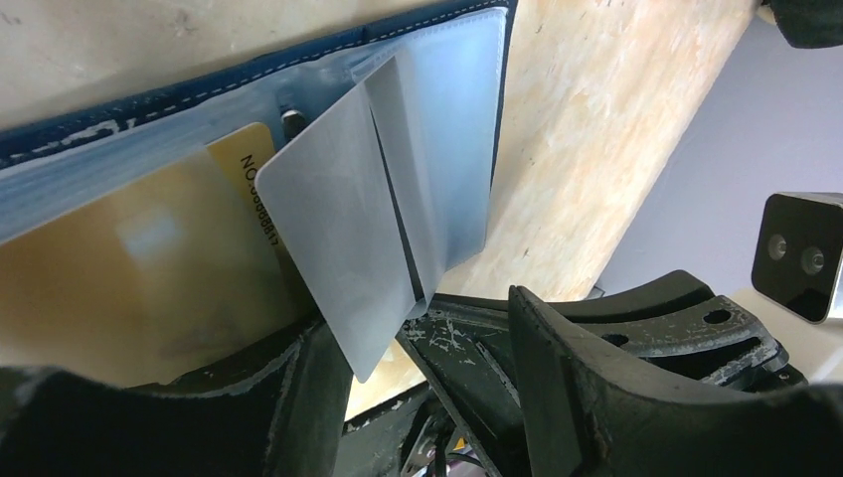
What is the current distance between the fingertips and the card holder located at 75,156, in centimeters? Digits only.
10.5
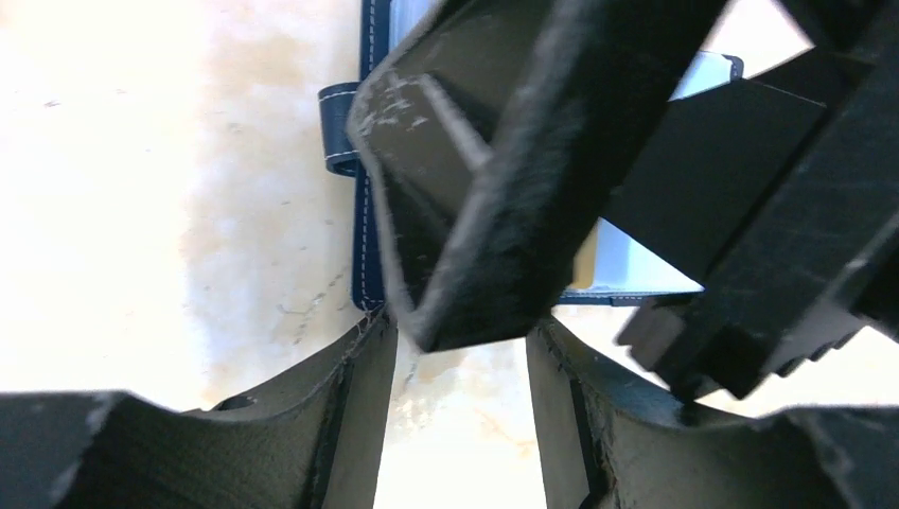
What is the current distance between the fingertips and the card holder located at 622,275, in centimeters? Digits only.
7.2
